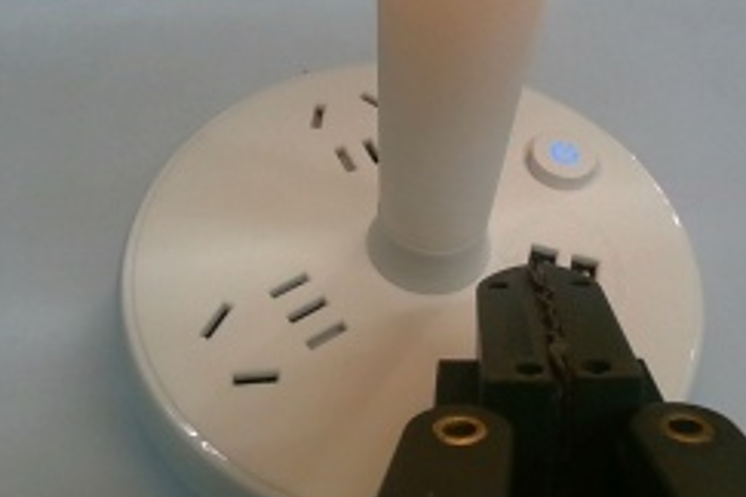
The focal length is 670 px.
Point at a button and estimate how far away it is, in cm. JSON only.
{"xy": [563, 157], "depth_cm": 14.7}
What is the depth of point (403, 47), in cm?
8.8
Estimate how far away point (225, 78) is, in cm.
19.4
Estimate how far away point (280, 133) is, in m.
0.142
